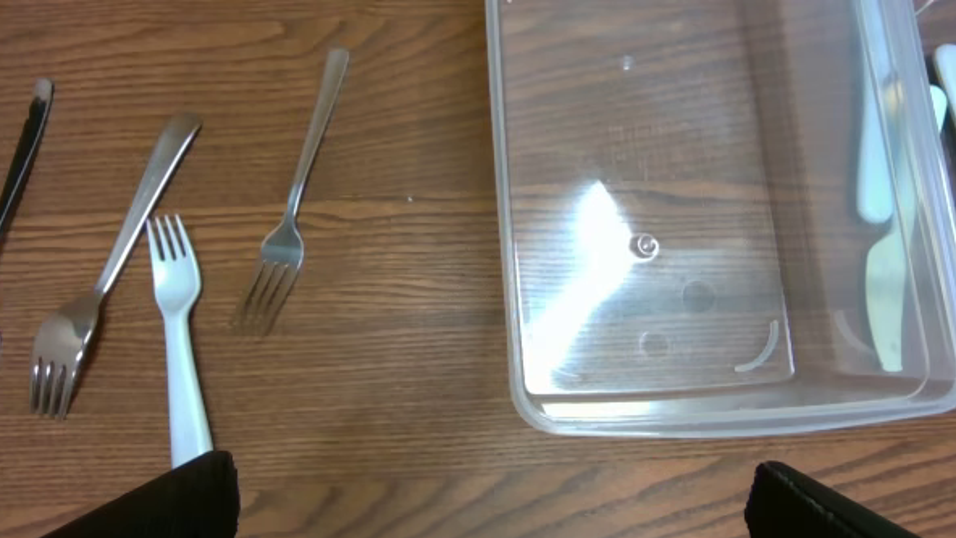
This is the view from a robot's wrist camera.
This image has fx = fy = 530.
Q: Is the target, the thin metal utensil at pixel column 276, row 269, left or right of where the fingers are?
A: left
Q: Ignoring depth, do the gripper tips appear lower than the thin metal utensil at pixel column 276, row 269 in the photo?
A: yes
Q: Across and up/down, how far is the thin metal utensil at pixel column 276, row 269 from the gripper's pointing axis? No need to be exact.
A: left by 0.12 m, then down by 0.05 m
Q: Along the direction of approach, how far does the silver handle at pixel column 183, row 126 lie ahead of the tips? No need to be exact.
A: 0.25 m
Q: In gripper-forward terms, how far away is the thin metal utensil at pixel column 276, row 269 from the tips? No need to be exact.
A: 0.20 m
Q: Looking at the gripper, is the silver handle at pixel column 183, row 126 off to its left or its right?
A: left
